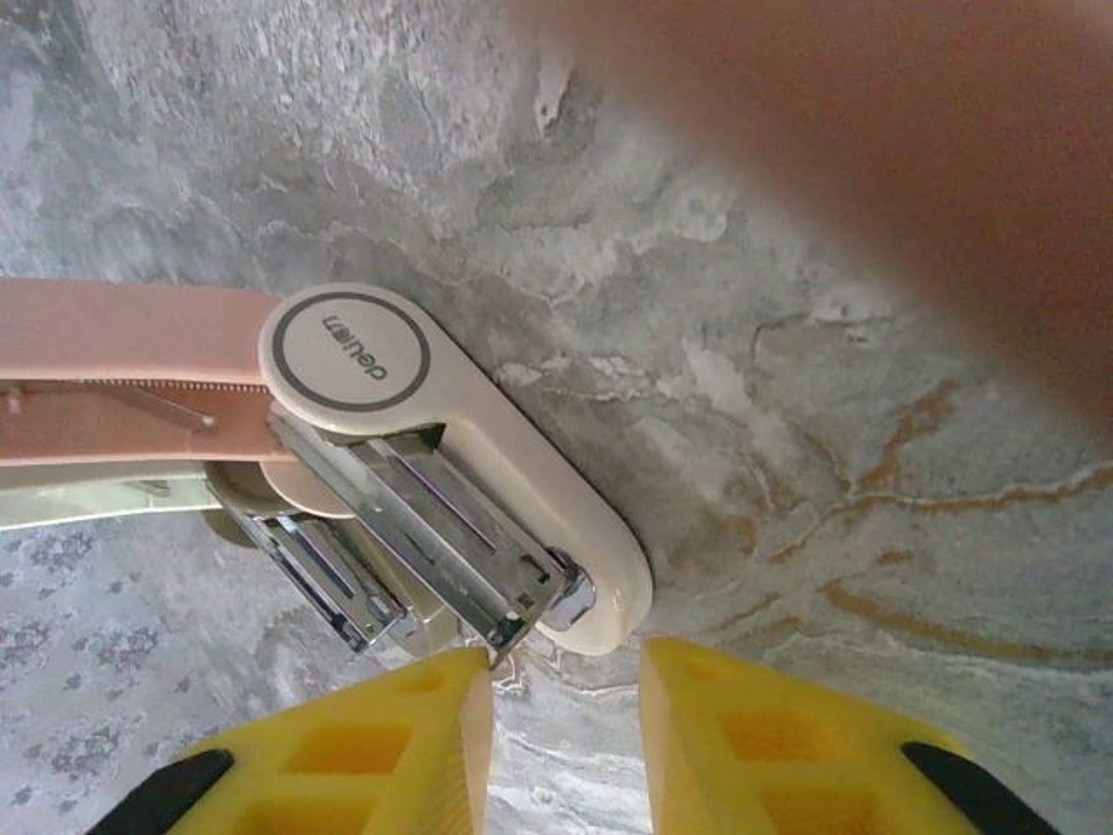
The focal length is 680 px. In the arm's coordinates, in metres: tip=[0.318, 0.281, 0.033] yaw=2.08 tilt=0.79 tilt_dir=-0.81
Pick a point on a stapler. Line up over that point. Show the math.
Stapler: at (435, 507)
Spot straight below the gripper: (599, 644)
Error right in the picture ~ -0.023 m
Error up in the picture ~ 0.019 m
Picture right, in the arm's axes = (cos(yaw), sin(yaw)) = (cos(2.08), sin(2.08)) = (-0.487, 0.873)
Picture up, in the arm's axes = (-sin(yaw), cos(yaw)) = (-0.873, -0.487)
Move = error right * picture right + error up * picture up = -0.023 * (-0.487, 0.873) + 0.019 * (-0.873, -0.487) = (-0.005, -0.029) m
New position = tip + move = (0.318, 0.281) + (-0.005, -0.029) = (0.313, 0.252) m
Length of the move = sqrt((-0.005)**2 + (-0.029)**2) = 0.029 m
Already lined up (within 0.02 m)? 0.029 >= 0.02, so no
